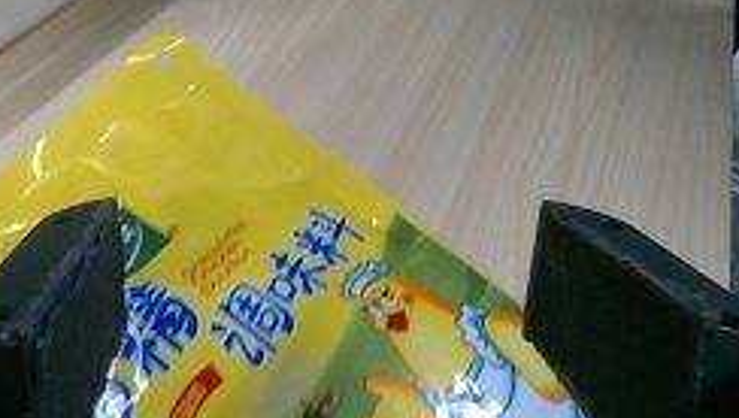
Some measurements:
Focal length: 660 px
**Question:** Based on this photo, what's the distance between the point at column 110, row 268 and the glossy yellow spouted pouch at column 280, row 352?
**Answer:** approx. 8.7 centimetres

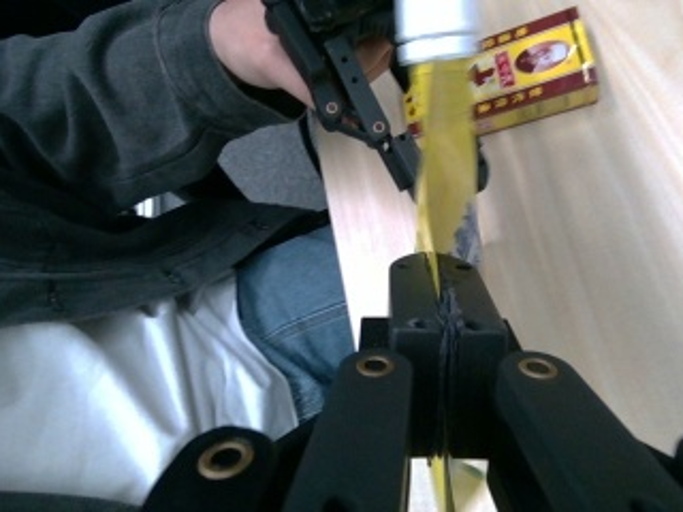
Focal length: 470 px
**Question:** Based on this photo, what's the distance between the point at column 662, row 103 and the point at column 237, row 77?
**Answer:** approx. 26.4 centimetres

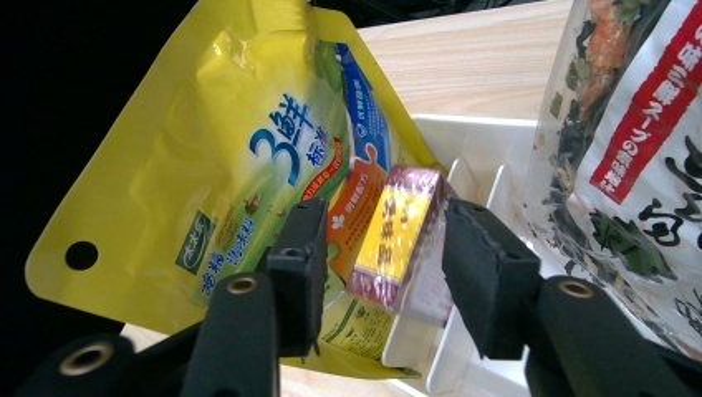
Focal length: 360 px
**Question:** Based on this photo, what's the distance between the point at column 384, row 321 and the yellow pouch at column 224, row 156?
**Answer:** approx. 11.8 centimetres

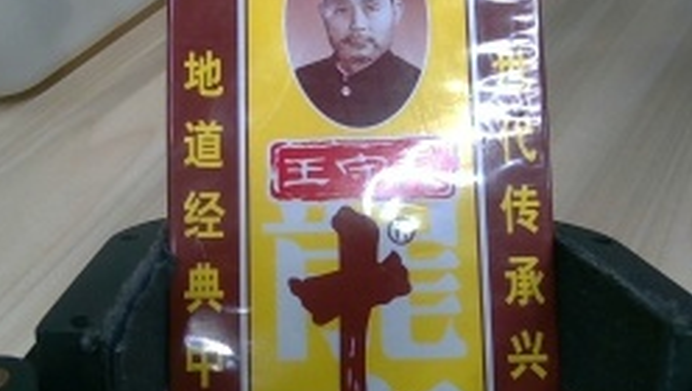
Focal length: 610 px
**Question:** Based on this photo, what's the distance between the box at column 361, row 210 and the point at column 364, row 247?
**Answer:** approx. 0.5 centimetres

